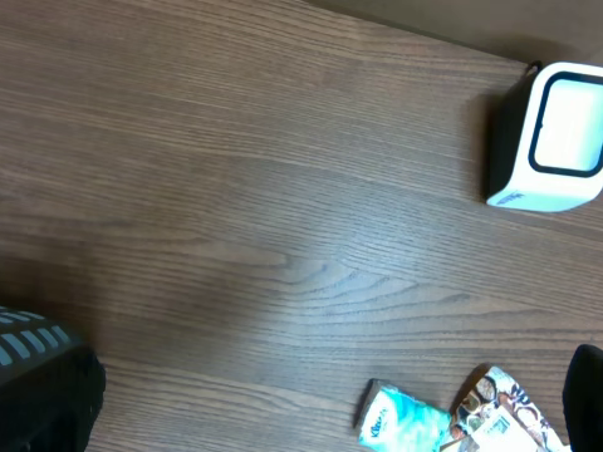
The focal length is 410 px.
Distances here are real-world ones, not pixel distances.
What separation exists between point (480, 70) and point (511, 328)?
10.58 inches

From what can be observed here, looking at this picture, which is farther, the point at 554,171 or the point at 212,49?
the point at 212,49

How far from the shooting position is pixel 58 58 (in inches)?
15.42

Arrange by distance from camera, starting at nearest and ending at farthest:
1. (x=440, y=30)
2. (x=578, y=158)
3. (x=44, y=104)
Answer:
(x=578, y=158) < (x=44, y=104) < (x=440, y=30)

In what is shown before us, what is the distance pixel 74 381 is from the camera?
3.42 inches

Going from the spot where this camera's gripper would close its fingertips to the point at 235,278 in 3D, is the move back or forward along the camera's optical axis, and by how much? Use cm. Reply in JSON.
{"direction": "forward", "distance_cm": 29.0}

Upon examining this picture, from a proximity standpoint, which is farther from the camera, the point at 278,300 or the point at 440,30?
the point at 440,30

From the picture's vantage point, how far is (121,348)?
0.37 m

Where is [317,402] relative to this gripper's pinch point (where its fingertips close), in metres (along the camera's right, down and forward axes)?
(0.014, 0.132, 0.286)

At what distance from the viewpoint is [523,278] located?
0.41m

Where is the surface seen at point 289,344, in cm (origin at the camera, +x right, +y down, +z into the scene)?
(-1.1, 11.2, 38.4)

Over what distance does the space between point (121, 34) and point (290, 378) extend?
36.9 cm

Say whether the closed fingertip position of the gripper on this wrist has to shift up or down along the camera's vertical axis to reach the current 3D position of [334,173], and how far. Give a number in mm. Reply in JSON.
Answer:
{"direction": "up", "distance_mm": 85}

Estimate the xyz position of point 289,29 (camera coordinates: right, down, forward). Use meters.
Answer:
(-0.012, -0.199, 0.413)

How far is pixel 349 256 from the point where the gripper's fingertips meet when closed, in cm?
30.4

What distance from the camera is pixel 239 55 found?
40.6 centimetres

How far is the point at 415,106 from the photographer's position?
0.41 m

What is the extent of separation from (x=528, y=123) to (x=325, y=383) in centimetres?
29.6

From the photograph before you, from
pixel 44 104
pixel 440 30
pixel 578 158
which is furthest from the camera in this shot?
pixel 440 30

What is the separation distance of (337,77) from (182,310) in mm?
273

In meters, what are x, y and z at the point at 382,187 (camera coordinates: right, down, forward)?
(0.081, -0.038, 0.405)

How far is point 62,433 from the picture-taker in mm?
85

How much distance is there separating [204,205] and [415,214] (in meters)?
0.21

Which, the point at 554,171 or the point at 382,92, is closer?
the point at 554,171

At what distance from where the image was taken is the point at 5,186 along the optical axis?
37.7 cm

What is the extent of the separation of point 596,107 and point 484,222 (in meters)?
0.14

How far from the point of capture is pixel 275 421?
14.83 inches
